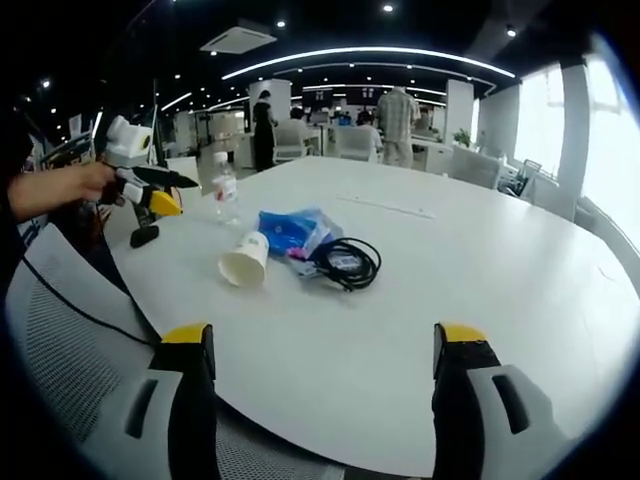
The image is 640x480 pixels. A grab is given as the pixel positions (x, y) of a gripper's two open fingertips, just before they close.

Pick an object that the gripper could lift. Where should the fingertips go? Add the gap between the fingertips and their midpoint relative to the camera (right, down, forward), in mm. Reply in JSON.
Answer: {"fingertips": [[218, 263], [270, 262]], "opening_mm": 89, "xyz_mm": [-125, 43, 314]}

